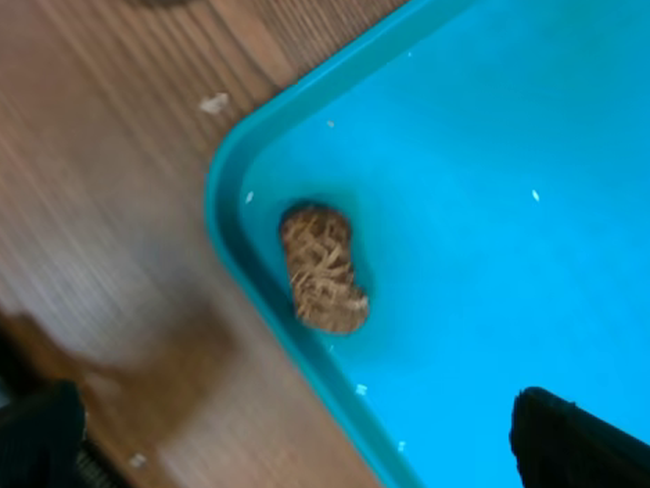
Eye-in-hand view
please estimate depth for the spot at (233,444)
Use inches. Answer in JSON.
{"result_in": 9.8}
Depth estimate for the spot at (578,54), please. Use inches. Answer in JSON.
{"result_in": 8.9}
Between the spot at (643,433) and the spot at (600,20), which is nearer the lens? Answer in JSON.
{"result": "spot at (600,20)"}
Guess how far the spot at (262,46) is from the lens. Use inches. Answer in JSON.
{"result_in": 8.6}
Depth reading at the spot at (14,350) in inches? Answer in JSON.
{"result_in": 9.2}
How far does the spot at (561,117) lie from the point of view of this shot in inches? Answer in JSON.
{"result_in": 9.1}
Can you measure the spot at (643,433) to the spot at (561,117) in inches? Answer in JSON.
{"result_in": 7.3}
